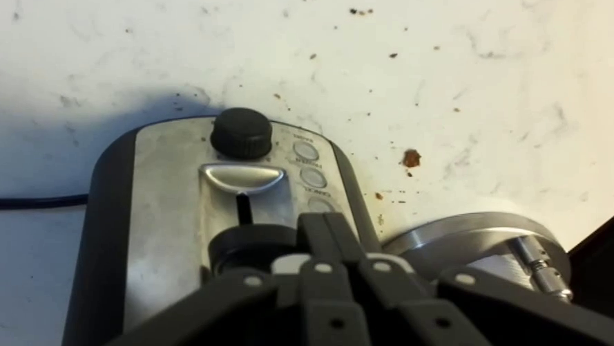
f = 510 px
- For the black dial at (x=242, y=126), is its width over 1 cm? (Y/N)
= Y
